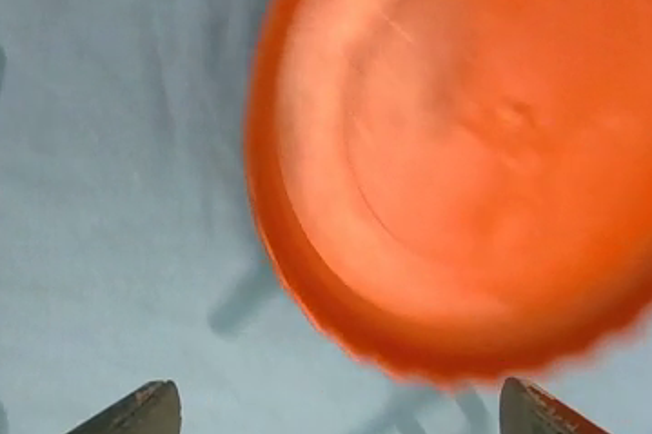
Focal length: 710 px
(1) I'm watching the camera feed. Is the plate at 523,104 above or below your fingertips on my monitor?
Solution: above
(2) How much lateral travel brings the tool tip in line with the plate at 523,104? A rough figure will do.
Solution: 6 centimetres to the right
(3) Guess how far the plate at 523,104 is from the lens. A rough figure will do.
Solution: approximately 22 centimetres
